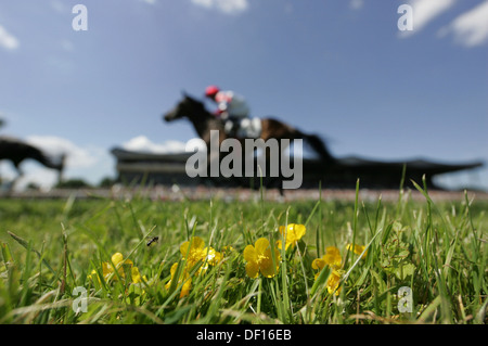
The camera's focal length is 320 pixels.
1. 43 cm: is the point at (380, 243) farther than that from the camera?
Yep
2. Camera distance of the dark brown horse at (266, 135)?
405.2 cm
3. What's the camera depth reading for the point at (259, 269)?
102.2 cm
